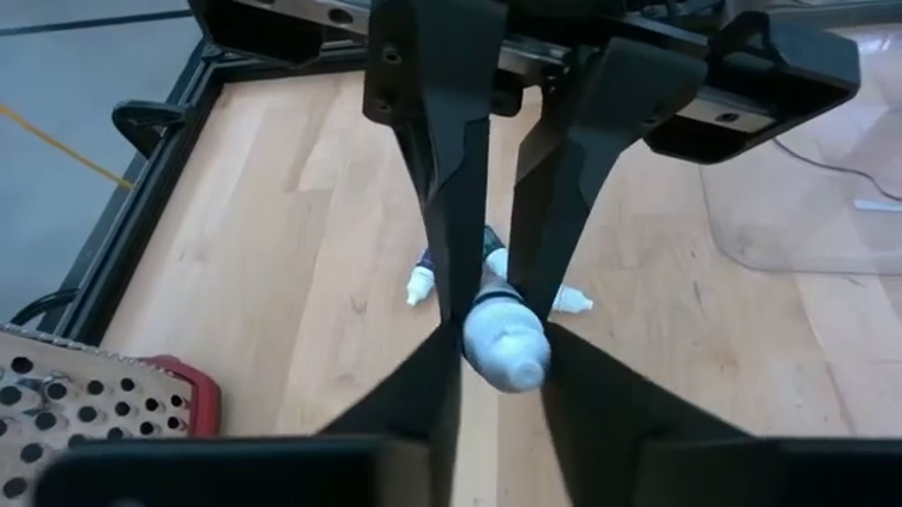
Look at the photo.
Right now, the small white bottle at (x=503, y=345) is 0.019m from the gripper tips.
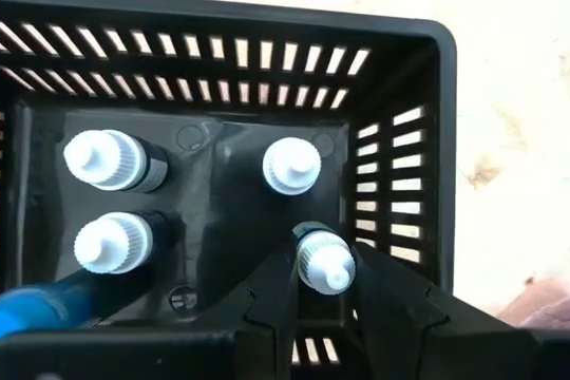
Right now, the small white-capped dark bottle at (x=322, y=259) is 0.019m from the gripper tips.
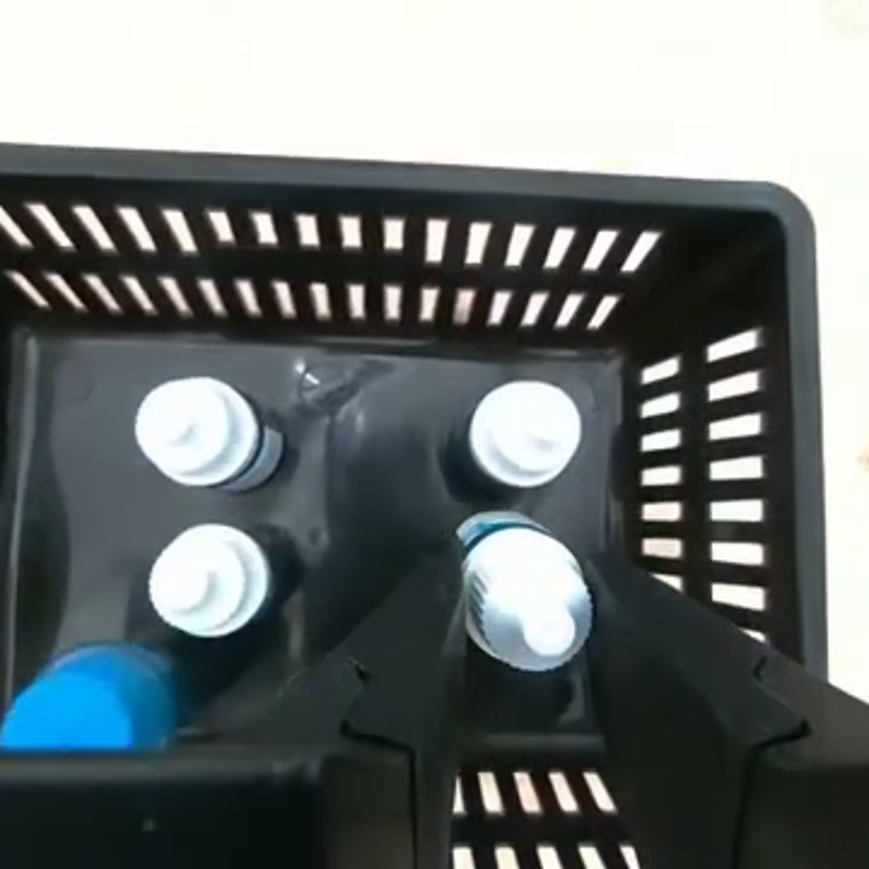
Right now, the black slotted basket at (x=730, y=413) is 0.054m from the gripper tips.
